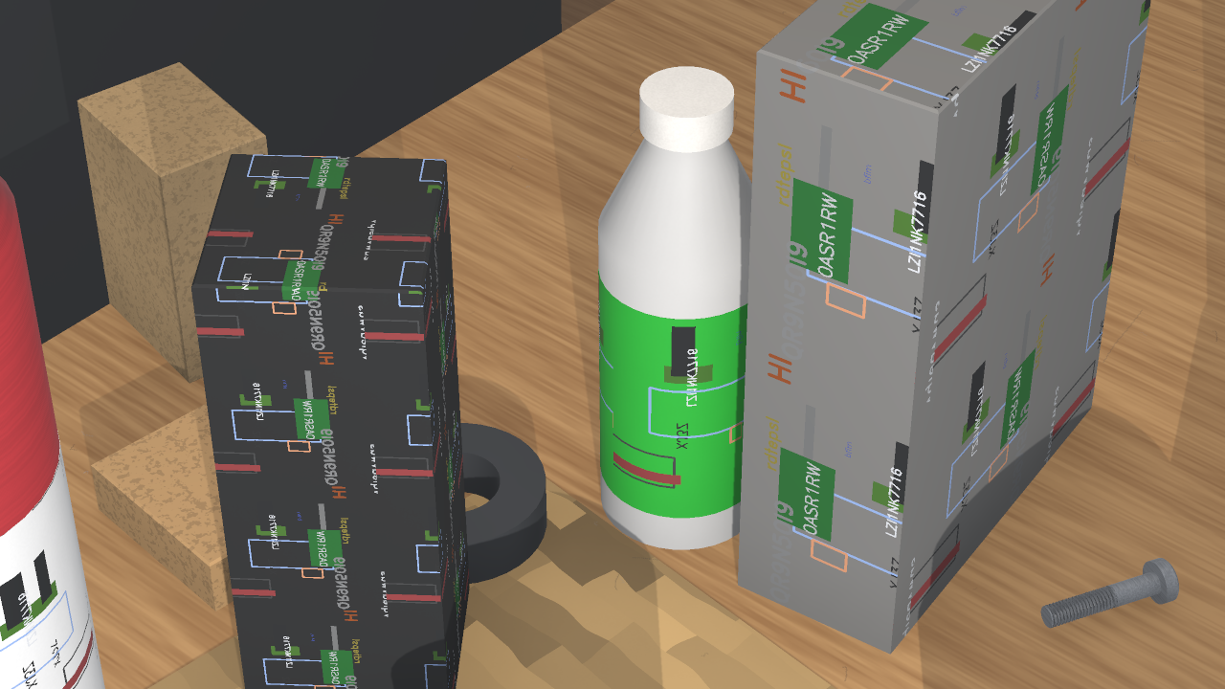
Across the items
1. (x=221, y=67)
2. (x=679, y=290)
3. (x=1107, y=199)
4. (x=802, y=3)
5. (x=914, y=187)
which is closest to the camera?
(x=914, y=187)

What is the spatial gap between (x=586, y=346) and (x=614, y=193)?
0.513ft

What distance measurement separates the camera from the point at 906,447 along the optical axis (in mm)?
795

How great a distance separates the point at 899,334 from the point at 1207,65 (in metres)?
0.424

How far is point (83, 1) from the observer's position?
1.268 m

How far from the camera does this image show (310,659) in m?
0.807

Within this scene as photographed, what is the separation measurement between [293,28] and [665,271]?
2.055 feet

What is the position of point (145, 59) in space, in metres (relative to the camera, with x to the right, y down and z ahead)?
(-0.241, -0.147, 1.319)

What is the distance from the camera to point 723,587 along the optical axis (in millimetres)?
877

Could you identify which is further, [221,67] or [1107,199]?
[221,67]

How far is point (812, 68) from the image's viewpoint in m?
0.735

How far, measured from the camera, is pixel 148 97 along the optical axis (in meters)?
0.944

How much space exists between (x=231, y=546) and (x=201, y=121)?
0.213 meters

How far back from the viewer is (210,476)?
35.03 inches

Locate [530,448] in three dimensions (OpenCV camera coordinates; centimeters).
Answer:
(-2.9, 3.7, 90.4)

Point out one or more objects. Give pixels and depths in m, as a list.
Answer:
- bolt (1117, 594): 0.858 m

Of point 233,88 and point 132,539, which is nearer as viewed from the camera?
point 132,539

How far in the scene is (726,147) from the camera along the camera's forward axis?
0.817 m
